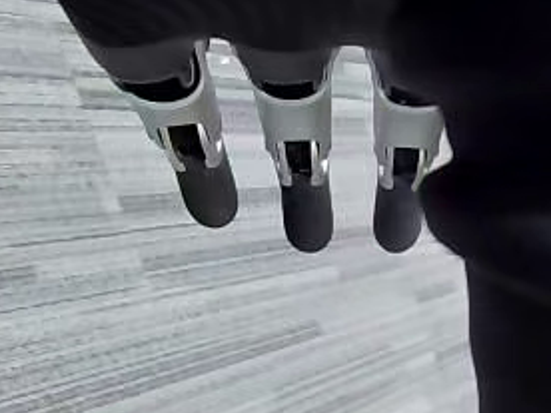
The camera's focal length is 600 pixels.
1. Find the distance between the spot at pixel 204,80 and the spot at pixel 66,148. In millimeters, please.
649 millimeters.
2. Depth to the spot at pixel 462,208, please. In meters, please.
0.064 meters.
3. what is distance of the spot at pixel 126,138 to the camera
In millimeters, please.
807 millimeters.
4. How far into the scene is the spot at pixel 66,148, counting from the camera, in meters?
0.764 meters.
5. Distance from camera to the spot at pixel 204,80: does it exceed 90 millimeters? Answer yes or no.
Yes.
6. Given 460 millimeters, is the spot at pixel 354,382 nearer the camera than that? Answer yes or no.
No.
